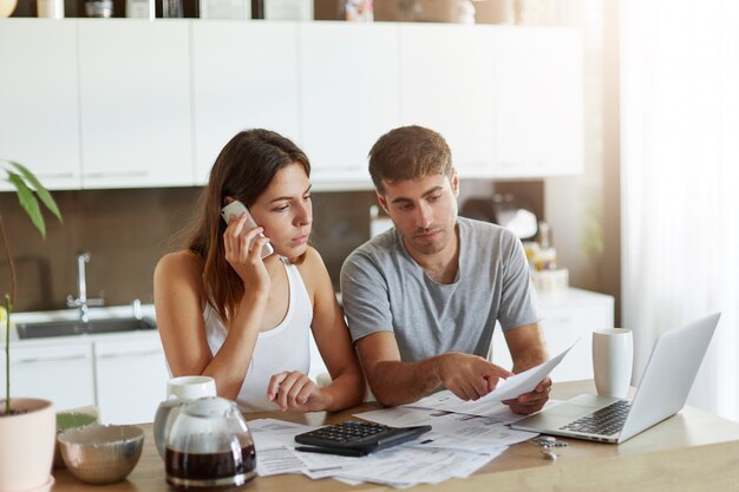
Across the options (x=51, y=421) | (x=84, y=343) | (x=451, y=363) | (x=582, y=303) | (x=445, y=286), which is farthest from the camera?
(x=582, y=303)

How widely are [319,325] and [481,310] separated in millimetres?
424

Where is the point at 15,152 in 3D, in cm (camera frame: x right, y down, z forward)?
(-139, -37, 384)

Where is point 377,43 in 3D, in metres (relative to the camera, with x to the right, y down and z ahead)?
(0.03, -0.88, 4.25)

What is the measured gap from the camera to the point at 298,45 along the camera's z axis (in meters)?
4.15

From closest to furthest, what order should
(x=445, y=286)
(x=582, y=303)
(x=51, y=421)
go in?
(x=51, y=421) < (x=445, y=286) < (x=582, y=303)

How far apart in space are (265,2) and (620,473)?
2.99m

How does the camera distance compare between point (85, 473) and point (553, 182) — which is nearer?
point (85, 473)

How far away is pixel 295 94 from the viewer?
4156 mm

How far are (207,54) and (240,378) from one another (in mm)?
2143

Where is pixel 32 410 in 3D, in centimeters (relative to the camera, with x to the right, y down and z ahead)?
(-53, 26, 154)

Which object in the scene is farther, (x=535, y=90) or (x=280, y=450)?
(x=535, y=90)

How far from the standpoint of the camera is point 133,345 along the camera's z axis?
12.3ft

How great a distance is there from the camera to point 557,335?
433cm

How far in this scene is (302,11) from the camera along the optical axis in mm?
4219

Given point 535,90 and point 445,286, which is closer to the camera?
point 445,286

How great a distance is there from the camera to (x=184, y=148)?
4043 millimetres

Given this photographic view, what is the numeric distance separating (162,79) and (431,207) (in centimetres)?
201

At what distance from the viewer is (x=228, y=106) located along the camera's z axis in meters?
4.09

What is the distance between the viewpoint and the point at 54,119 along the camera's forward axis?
3.89m

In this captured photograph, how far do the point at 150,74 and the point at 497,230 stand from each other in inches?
77.6

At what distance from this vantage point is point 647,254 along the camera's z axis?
4.41 meters

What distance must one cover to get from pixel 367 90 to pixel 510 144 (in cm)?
72
